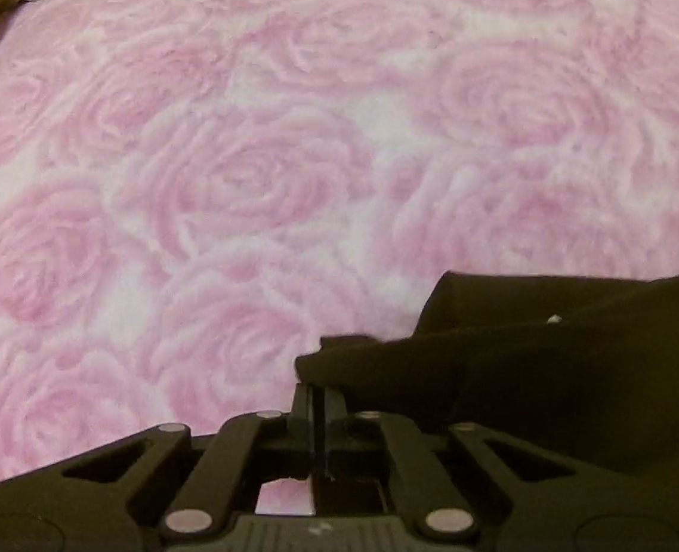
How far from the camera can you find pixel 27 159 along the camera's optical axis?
0.26 meters

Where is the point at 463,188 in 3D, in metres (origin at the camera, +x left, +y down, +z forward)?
(-0.061, -0.043, 0.210)

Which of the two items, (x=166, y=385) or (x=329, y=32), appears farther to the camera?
(x=329, y=32)

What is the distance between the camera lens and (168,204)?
0.23 m

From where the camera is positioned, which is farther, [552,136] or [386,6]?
[386,6]

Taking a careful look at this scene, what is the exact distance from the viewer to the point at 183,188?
0.23m

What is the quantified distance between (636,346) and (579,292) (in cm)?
3.3

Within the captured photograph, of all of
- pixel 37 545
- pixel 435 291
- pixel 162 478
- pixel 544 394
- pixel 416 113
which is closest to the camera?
pixel 37 545

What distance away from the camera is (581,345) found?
145 mm

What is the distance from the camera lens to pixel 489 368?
146 millimetres

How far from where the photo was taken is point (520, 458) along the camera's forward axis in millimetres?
76

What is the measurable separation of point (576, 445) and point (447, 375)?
59mm

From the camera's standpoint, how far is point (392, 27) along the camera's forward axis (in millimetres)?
257

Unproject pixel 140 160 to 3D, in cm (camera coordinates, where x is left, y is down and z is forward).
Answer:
(12.0, -7.1, 24.3)

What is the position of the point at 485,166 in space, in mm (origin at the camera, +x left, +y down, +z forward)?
(-75, -56, 213)

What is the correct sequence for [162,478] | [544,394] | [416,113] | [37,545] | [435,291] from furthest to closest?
1. [416,113]
2. [435,291]
3. [544,394]
4. [162,478]
5. [37,545]

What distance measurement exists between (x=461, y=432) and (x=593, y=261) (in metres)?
0.14

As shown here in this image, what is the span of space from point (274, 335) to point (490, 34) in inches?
9.09

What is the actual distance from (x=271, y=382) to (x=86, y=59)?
0.31 m

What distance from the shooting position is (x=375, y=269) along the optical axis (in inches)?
7.93

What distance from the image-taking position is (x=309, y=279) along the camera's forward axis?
0.668ft

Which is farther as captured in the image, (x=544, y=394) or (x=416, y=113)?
(x=416, y=113)

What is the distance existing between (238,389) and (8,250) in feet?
0.63
